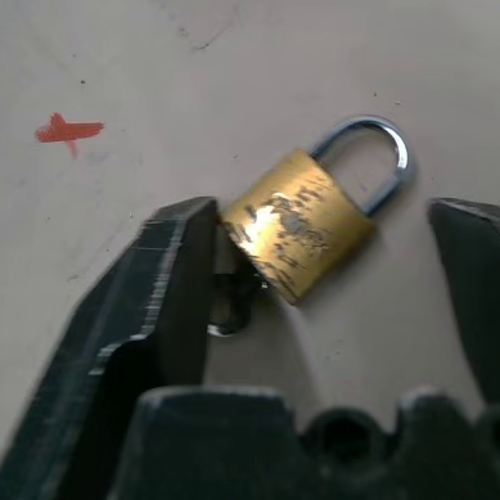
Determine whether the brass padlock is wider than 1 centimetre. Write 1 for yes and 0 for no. 1
